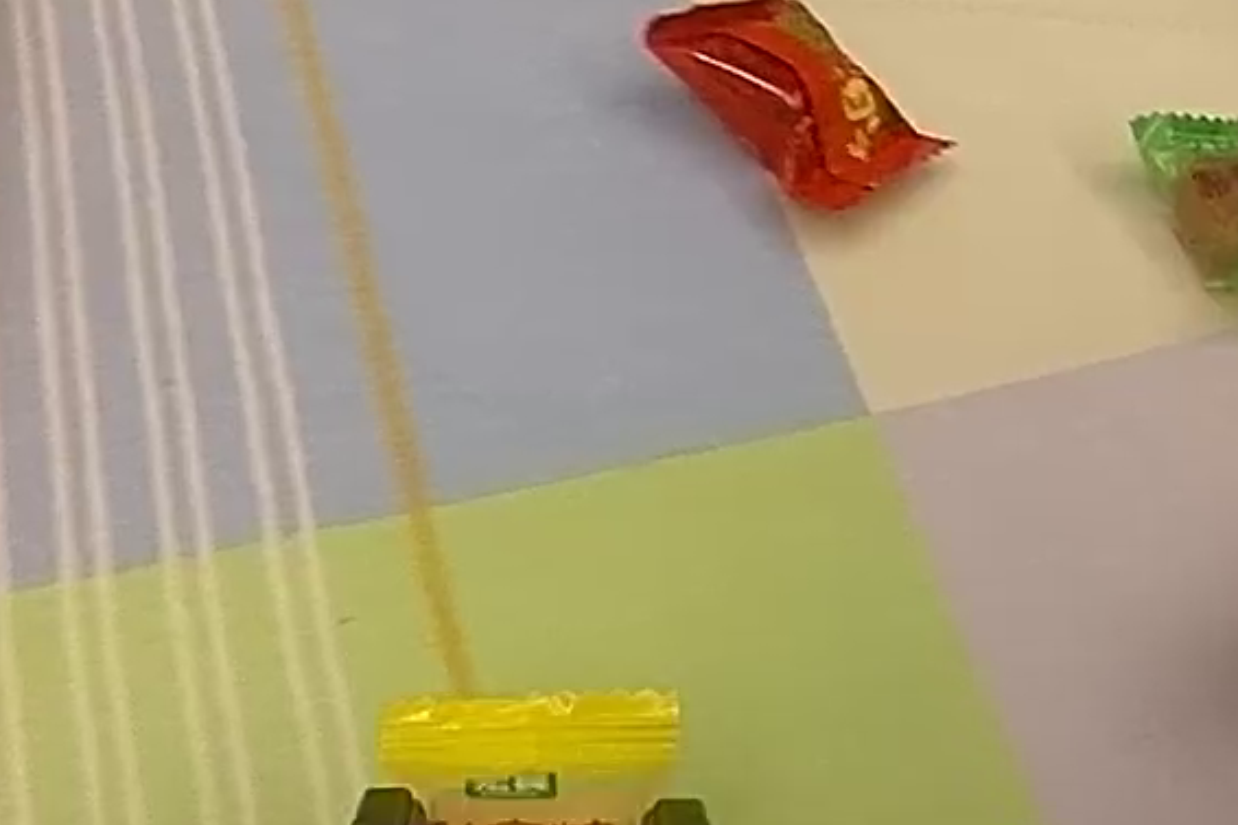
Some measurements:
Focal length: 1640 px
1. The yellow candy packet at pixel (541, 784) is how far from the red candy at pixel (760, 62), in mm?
152 mm.
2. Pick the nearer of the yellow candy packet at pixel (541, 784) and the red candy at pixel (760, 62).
The yellow candy packet.
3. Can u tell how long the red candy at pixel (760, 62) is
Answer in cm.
4.4 cm.
